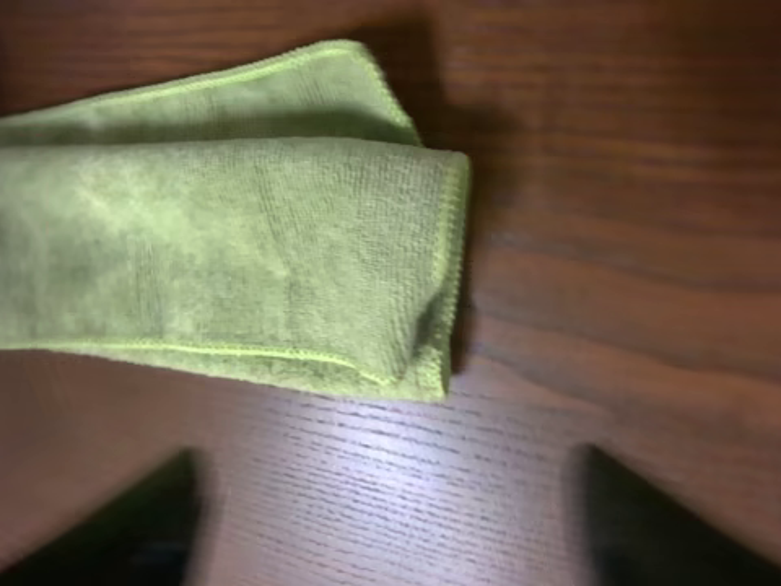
How far ahead, along the approach direction, is the cloth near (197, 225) from the gripper fingers? Use cm. A rough figure will do.
roughly 12 centimeters
What planar move lines the claw up with the cloth, no forward motion? Use cm. A rough figure will do.
7 centimeters to the left; 1 centimeter up
